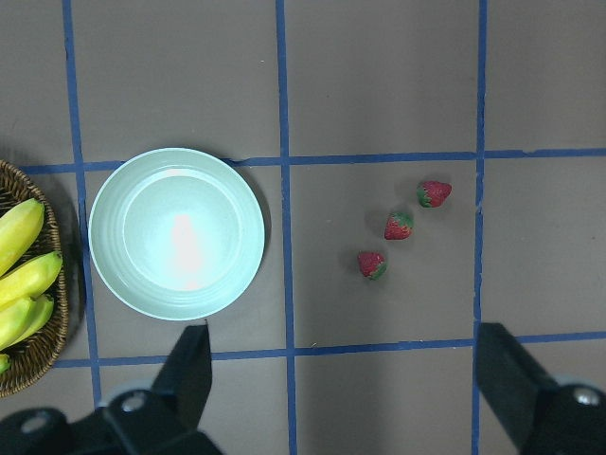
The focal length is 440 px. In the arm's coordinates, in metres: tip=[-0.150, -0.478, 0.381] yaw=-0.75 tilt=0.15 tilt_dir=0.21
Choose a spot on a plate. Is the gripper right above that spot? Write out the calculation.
Plate: at (177, 232)
Where the gripper would land: (300, 232)
Offset right in the picture ≈ -0.144 m
Offset up in the picture ≈ 0.004 m
Picture right, in the arm's axes = (cos(yaw), sin(yaw)) = (cos(-0.75), sin(-0.75)) = (0.732, -0.682)
Picture up, in the arm's axes = (-sin(yaw), cos(yaw)) = (0.682, 0.732)
Move = offset right × picture right + offset up × picture up = -0.144 × (0.732, -0.682) + 0.004 × (0.682, 0.732) = (-0.103, 0.101) m
New position = tip + move = (-0.150, -0.478) + (-0.103, 0.101) = (-0.253, -0.377) m
Length of the move = √((-0.103)² + 0.101²) = 0.144 m
Lined up (within 0.02 m)? 0.144 ≥ 0.02, so no
